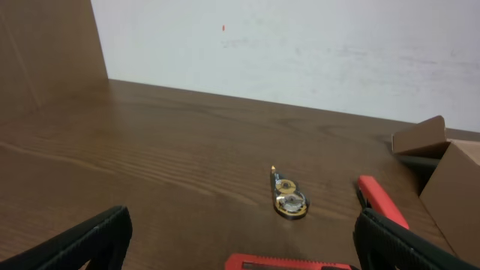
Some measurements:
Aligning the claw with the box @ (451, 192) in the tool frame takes 257 millimetres right and 120 millimetres down.
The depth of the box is 295 millimetres.
